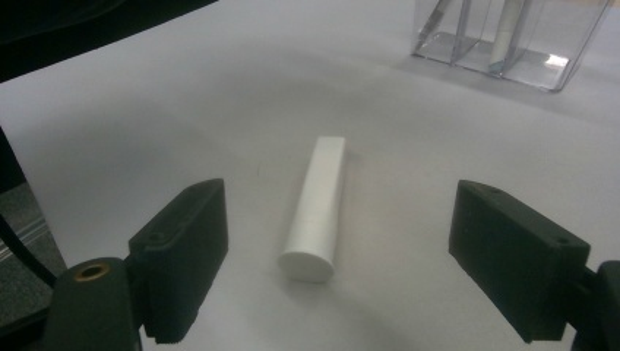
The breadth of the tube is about 22 mm.
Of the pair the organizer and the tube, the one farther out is the organizer.
